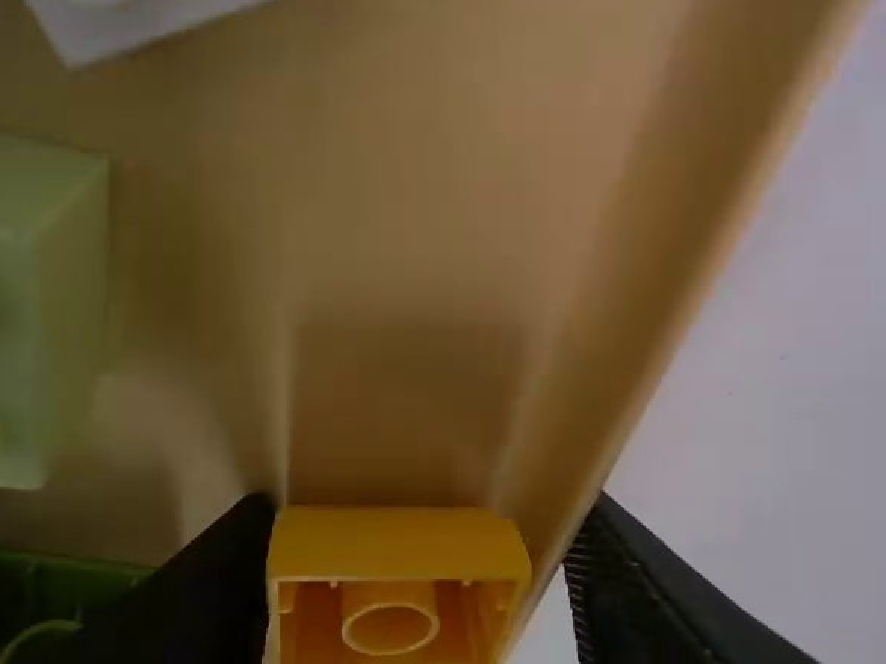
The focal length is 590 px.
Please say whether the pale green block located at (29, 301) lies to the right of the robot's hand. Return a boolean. false
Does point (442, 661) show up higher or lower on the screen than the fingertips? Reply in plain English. In the image, point (442, 661) appears lower than the fingertips.
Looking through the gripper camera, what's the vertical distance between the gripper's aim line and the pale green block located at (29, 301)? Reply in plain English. In the tool frame, the up-or-down offset from the tool line to the pale green block located at (29, 301) is 5.2 centimeters up.
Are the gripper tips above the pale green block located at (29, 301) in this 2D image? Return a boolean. False.
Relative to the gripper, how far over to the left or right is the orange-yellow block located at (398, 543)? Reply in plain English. To line the gripper up with the orange-yellow block located at (398, 543), it needs to move 0.3 centimeters left.
